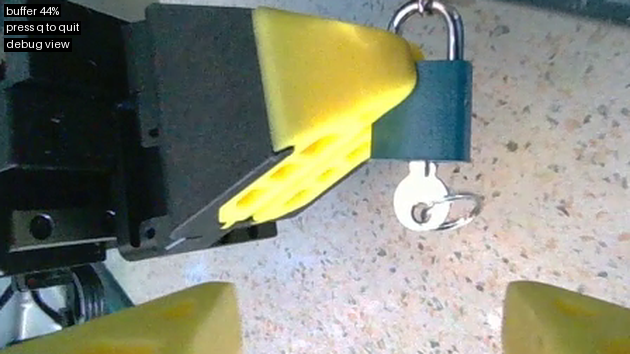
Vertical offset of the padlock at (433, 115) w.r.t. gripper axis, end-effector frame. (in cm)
1.2 centimeters up
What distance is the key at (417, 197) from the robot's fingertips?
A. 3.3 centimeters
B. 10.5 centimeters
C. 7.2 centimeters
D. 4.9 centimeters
D. 4.9 centimeters
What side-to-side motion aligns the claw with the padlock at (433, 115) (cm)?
1.5 centimeters to the right
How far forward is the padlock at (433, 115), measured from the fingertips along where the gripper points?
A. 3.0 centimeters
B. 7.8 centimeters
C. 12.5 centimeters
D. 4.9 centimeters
D. 4.9 centimeters
